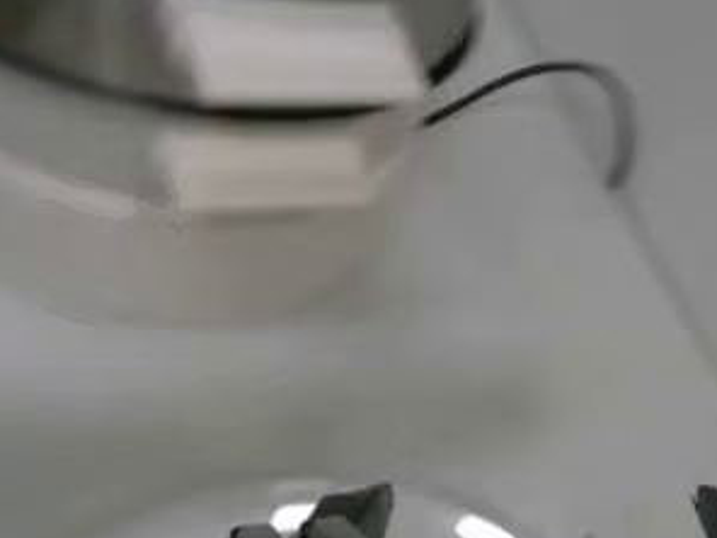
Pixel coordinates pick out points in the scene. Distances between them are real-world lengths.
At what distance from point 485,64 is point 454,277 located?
201 millimetres

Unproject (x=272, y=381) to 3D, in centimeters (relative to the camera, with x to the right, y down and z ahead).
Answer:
(-4.0, 5.6, 40.3)

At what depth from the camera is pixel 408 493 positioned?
1.212ft

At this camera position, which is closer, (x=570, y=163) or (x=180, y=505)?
(x=180, y=505)

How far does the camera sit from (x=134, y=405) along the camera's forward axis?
1.269 feet

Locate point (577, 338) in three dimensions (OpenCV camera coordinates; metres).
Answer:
(0.128, 0.040, 0.449)

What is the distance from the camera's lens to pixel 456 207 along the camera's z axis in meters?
0.493

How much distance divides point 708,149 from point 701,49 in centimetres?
6.9

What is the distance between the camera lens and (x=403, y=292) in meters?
0.449

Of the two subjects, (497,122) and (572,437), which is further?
(497,122)

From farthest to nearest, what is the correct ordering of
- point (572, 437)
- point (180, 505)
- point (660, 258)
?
point (660, 258), point (572, 437), point (180, 505)

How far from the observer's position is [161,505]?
35.4 cm

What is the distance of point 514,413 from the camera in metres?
0.413

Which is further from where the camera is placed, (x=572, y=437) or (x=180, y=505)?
(x=572, y=437)

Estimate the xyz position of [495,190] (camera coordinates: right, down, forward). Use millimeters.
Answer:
(89, -51, 508)

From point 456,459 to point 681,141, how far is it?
301 millimetres

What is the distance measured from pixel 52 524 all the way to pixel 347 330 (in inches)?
6.33

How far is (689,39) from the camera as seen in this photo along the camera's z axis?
1.758 feet

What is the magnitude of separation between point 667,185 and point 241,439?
35.5 centimetres

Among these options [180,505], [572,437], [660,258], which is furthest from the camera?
[660,258]

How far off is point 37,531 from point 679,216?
427 mm

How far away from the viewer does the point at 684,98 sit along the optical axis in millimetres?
540

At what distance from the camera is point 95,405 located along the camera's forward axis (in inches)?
15.13
